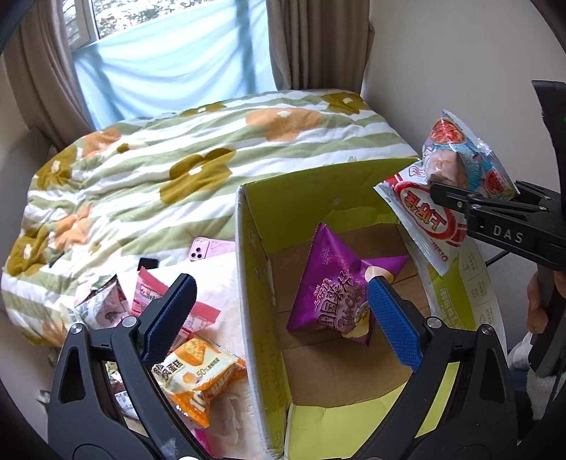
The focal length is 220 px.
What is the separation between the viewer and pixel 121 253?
0.54 meters

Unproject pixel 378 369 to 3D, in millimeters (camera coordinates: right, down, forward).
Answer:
(128, 203, 218)

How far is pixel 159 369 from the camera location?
0.556ft

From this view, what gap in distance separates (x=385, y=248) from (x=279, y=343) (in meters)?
0.22

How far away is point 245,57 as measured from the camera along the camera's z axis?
1037mm

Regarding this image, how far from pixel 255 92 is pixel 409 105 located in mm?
932

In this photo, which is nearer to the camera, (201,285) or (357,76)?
(201,285)

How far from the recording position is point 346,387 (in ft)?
0.69

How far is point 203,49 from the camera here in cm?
92.0

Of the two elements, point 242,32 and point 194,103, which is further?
point 194,103

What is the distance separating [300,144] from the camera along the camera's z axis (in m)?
0.77

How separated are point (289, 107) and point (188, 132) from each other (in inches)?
17.43

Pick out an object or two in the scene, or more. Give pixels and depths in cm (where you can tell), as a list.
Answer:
- pink phone (209, 248): 56.2 cm
- flowered quilt (177, 159): 73.0 cm
- yellow-green cardboard box (262, 354): 17.1 cm
- purple chip bag (336, 287)
- orange cracker pack (198, 375): 18.0 cm

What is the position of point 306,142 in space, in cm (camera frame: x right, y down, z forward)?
(8.8, -28.3, 78.0)

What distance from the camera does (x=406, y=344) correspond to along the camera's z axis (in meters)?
0.07

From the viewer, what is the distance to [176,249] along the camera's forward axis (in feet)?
1.82

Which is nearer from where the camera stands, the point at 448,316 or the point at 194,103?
the point at 448,316

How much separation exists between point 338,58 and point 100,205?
142.6cm
